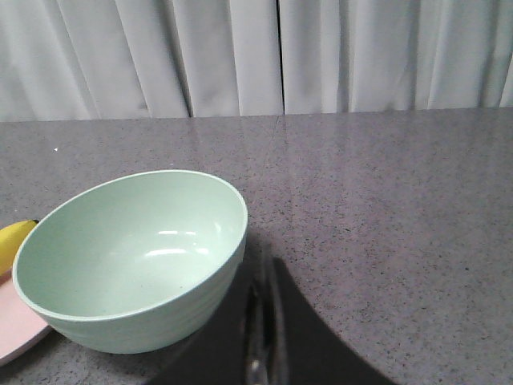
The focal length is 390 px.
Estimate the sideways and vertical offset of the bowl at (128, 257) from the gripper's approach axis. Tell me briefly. Shift 14.1 cm left and 15.4 cm down.
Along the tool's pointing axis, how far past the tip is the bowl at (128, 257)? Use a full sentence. In the gripper's forward direction, the gap from the tips to the bowl measures 27.5 cm.
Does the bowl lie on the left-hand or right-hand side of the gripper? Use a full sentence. To line up with the bowl, the gripper must shift left.
